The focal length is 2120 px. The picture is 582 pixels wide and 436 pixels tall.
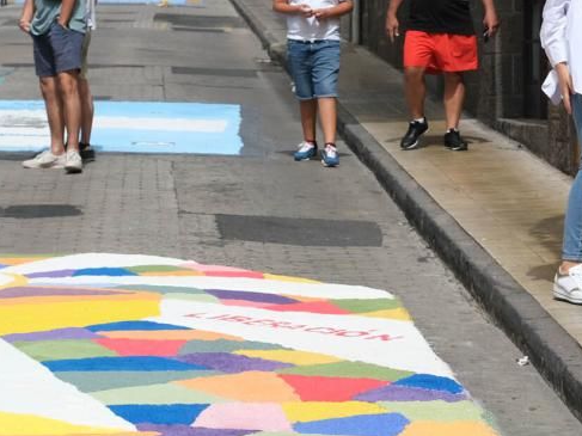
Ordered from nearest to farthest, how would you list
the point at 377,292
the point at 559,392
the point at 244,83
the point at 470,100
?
the point at 559,392 → the point at 377,292 → the point at 470,100 → the point at 244,83

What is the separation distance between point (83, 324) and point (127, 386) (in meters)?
1.28

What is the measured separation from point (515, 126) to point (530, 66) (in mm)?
862

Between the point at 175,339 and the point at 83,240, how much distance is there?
2.82 metres

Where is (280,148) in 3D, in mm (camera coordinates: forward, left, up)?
(16555, 83, 540)

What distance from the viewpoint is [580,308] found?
9337mm

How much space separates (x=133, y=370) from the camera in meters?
8.48

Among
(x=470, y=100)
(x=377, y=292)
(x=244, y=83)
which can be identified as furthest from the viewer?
(x=244, y=83)

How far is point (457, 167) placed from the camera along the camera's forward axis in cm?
1479

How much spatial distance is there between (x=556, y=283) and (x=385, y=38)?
16.0 meters

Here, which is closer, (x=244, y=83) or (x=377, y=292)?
(x=377, y=292)

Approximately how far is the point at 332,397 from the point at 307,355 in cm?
79

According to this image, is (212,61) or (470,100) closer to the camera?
(470,100)

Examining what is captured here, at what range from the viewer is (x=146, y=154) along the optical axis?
15.8 meters

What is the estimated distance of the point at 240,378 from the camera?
27.5 feet

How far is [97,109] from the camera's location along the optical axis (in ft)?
62.4

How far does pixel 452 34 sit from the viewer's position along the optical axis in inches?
605

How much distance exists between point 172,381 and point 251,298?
6.37 ft

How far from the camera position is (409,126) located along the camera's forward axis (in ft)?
53.9

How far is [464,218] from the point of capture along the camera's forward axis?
1226 centimetres

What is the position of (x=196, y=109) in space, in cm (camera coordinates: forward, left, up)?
(1931, 85, 99)

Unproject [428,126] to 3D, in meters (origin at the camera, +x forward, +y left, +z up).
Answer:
(17.02, -1.11, 0.74)

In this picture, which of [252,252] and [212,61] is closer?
[252,252]
